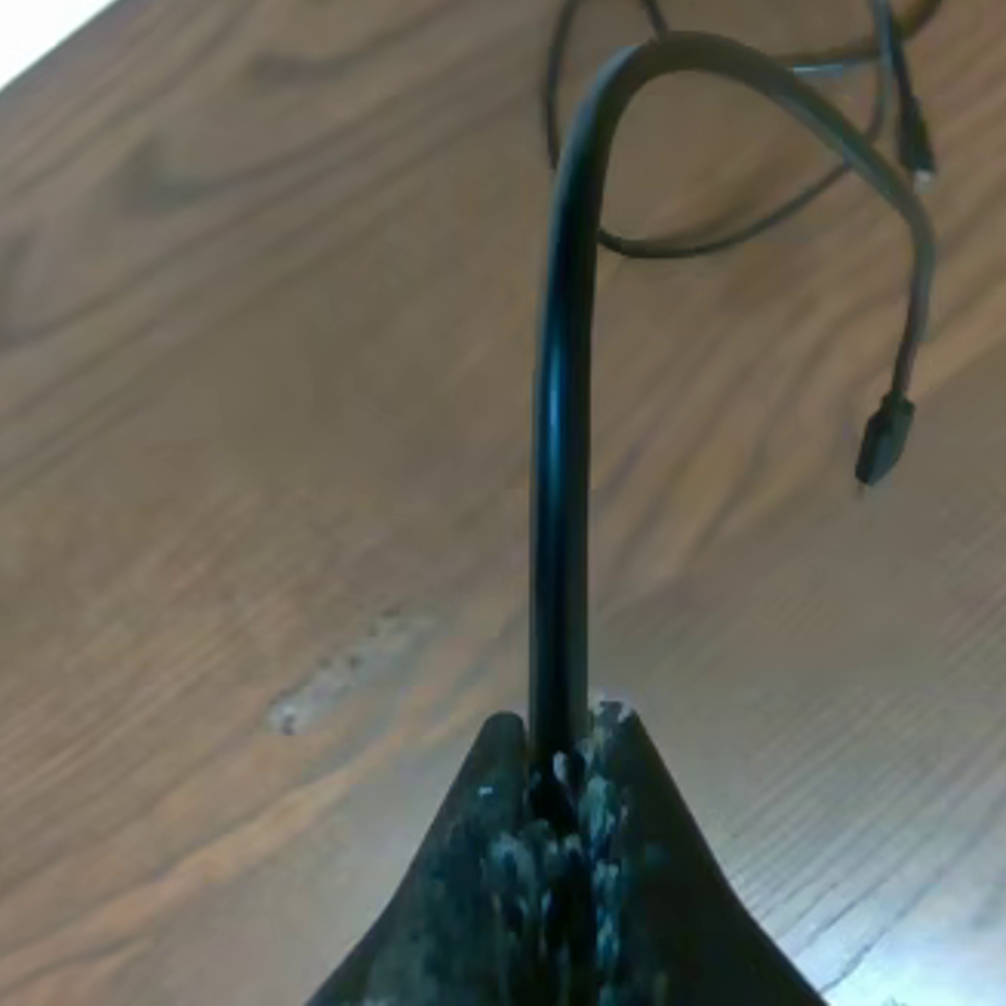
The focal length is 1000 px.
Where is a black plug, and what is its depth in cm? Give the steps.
Pixel: (887, 432)
Edges: (871, 483), (897, 395)
Size in the image = sqrt((897 - 871)^2 + (483 - 395)^2) = 92 px
Actual size: about 3.7 cm
Distance from the camera = focal length * actual size / size in the image = 1000 * 3.7 / 92 = 40.2 cm
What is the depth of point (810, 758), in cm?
39.6
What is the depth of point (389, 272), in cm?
42.9
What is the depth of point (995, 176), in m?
0.403
